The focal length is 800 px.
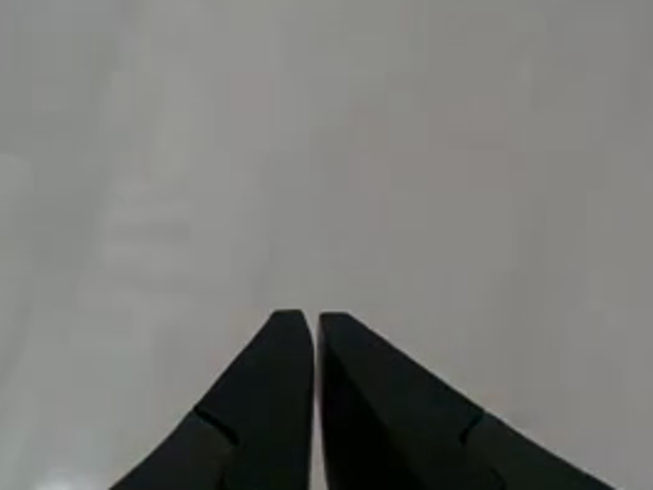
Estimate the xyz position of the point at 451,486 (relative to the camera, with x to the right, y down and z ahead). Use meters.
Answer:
(0.009, 0.018, 0.064)

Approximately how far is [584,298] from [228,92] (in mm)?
117

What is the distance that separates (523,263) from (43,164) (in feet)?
0.444

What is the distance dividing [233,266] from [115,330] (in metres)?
0.035

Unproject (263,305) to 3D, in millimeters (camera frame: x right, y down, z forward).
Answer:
(-17, 15, 207)

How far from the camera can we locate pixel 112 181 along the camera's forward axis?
213 millimetres

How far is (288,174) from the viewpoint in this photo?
22.7 cm

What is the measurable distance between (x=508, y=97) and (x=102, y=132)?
12.8 centimetres

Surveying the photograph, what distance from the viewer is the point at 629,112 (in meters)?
0.268

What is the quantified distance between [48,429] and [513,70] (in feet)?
0.594

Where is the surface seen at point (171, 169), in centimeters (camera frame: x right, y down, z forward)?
(-4.3, -2.1, 21.9)

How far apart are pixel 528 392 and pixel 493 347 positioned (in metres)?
0.014

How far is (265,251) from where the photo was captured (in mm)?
214

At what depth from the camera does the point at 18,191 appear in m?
0.205

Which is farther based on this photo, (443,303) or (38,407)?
(443,303)

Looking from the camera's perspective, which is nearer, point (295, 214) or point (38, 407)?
point (38, 407)

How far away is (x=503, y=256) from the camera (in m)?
0.230

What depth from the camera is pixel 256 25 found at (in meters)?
0.252

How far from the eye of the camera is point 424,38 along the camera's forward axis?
265mm

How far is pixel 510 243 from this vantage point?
0.764 feet

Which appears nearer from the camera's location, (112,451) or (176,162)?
(112,451)
